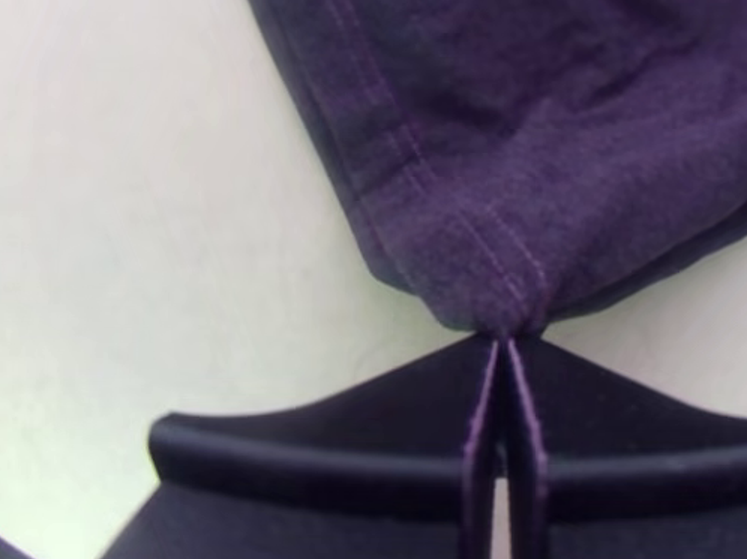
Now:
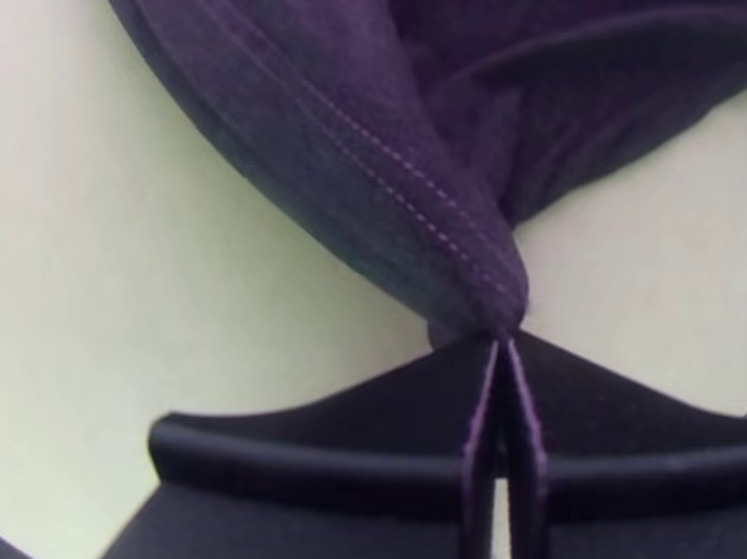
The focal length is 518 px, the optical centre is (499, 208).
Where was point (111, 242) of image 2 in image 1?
[181, 269]
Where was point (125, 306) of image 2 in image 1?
[189, 340]
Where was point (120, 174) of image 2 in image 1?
[199, 194]
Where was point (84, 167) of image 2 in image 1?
[157, 178]
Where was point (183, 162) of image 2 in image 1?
[277, 194]
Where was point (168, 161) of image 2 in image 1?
[259, 189]
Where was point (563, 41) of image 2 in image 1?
[736, 113]
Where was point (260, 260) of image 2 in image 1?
[353, 319]
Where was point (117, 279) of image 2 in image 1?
[183, 310]
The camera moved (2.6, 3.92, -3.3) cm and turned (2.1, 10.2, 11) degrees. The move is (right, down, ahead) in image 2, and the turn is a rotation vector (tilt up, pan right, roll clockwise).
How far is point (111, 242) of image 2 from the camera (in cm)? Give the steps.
Same point in image 1: (181, 269)
Lens distortion: too large to triangulate
Depth by eye ≈ 17.6 cm
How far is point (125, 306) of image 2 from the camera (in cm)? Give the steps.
Same point in image 1: (189, 340)
Lens distortion: too large to triangulate
Depth by eye ≈ 17.8 cm
